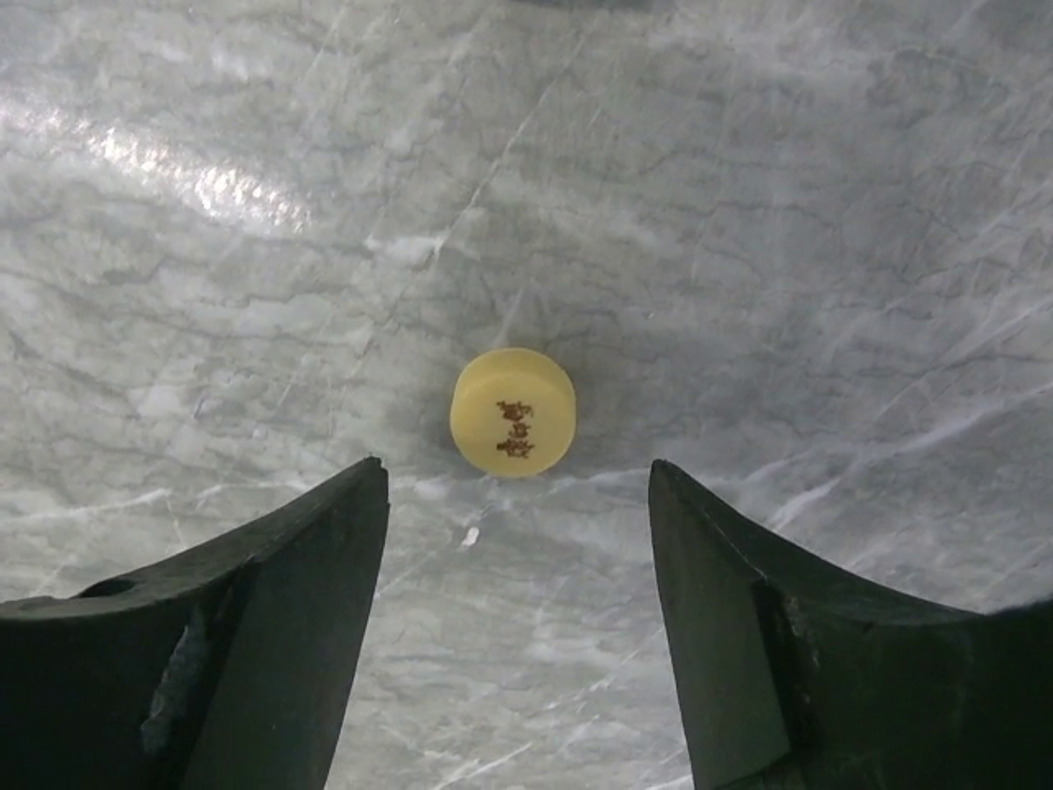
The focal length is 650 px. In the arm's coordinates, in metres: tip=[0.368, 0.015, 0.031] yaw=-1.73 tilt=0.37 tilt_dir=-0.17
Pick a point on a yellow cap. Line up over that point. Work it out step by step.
Yellow cap: pixel (514, 418)
Going straight down, the gripper lands at: (516, 456)
Gap right in the picture ≈ 0.000 m
Gap up in the picture ≈ 0.010 m
Picture right, in the arm's axes = (cos(yaw), sin(yaw)) = (cos(-1.73), sin(-1.73)) = (-0.159, -0.987)
Picture up, in the arm's axes = (-sin(yaw), cos(yaw)) = (0.987, -0.159)
Move = gap right * picture right + gap up * picture up = 0.000 * (-0.159, -0.987) + 0.010 * (0.987, -0.159) = (0.010, -0.002) m
New position = tip + move = (0.368, 0.015) + (0.010, -0.002) = (0.378, 0.013) m
Distance to move = sqrt(0.010^2 + (-0.002)^2) = 0.010 m
Lined up to begin with (within 0.02 m)? 0.010 < 0.02, so yes
